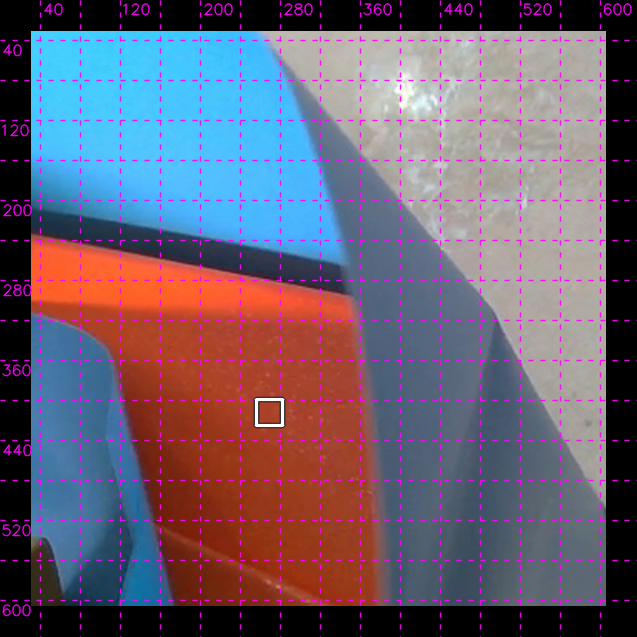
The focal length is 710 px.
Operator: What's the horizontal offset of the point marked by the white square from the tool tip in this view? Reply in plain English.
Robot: Around 0.4 in to the left.
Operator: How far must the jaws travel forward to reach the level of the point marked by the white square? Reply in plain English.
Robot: Still 0.6 in.
